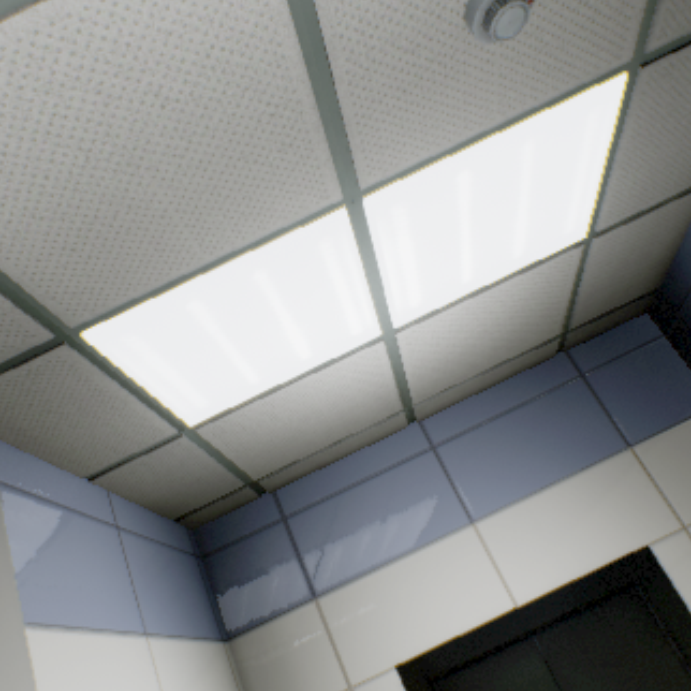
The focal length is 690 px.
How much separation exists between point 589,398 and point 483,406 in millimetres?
615

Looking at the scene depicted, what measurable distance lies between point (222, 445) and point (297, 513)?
101 cm

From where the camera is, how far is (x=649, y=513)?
150 inches

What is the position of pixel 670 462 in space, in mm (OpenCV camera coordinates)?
(1819, 660, 3901)

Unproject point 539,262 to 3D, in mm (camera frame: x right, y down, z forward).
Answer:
(872, -371, 3128)

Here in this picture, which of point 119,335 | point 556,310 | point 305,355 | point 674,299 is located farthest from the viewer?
point 674,299

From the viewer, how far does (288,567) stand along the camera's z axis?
4.01 meters

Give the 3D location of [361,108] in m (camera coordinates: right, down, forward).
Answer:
(0.04, -0.64, 1.87)

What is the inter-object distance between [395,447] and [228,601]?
1338 mm

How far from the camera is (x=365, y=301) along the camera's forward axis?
2.74m

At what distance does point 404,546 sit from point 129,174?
9.42 ft

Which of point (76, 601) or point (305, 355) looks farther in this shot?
point (305, 355)

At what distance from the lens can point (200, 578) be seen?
3927 mm

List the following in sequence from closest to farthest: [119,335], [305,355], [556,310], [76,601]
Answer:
[119,335], [76,601], [305,355], [556,310]

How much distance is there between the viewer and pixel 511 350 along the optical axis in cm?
388

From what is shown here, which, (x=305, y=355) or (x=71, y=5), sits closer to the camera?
(x=71, y=5)

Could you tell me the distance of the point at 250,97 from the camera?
5.52 ft

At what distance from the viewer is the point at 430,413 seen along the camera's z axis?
4192mm

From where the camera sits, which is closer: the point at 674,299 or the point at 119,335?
the point at 119,335

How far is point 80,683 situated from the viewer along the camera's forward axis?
7.42 ft

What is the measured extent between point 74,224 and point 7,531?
3.71 feet

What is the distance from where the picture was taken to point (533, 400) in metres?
4.18

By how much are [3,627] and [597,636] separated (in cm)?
301
